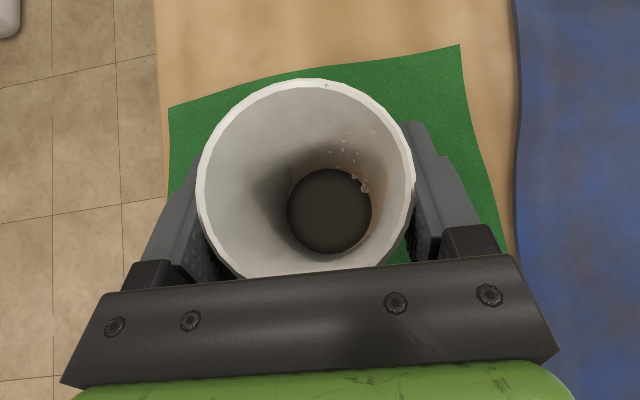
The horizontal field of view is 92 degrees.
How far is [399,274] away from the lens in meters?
0.065

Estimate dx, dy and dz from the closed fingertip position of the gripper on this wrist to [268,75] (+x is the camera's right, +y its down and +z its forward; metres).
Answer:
(-0.032, -0.073, 0.079)

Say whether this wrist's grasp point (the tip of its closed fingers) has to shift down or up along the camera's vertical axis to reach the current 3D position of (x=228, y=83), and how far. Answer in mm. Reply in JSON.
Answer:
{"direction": "up", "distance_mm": 69}

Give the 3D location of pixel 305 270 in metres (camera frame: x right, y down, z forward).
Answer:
(-0.006, 0.028, 0.123)

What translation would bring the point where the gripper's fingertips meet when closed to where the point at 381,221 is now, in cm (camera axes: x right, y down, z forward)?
(3.0, 2.1, 0.1)

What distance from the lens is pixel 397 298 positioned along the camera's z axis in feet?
0.200

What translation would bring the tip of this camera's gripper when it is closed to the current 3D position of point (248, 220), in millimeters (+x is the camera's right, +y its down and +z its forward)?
(-27, 20, -1)

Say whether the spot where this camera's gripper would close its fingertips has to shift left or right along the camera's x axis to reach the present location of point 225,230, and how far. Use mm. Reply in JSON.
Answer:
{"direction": "left", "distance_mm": 30}

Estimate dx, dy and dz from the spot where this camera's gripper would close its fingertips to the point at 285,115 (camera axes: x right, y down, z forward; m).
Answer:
(-0.010, -0.020, -0.014)

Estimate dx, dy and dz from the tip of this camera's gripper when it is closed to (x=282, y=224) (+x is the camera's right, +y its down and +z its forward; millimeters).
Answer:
(-18, 26, 45)

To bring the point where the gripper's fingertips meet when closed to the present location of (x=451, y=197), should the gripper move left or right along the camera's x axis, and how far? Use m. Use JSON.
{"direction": "right", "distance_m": 0.039}

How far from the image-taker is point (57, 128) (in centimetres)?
127.4

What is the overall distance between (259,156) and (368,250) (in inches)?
2.37

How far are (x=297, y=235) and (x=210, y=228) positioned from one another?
3.65 inches

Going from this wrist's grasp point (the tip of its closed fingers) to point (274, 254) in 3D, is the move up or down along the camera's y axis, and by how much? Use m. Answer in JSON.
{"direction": "down", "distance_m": 0.035}

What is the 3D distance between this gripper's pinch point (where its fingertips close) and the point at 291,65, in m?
0.112

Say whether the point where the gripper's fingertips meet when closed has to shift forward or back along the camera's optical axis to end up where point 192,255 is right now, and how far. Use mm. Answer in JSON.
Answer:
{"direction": "back", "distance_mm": 38}

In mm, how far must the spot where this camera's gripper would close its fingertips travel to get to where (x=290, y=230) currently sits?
65

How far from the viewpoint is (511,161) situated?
181 mm

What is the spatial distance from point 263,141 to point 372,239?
6.2cm
